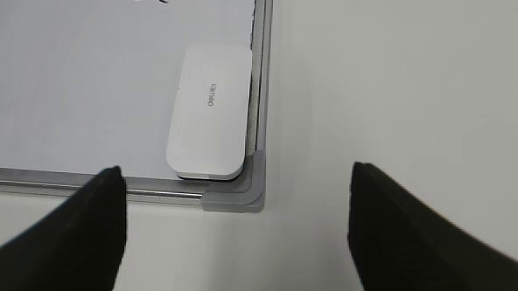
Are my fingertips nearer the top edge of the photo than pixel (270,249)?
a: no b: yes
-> b
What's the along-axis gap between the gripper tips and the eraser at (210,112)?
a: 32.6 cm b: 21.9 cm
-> b
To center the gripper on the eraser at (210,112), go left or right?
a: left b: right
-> a
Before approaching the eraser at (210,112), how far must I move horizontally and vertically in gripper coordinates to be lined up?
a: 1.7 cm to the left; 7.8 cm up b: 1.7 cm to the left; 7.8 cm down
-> b
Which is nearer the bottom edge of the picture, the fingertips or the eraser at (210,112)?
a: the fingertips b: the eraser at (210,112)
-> a
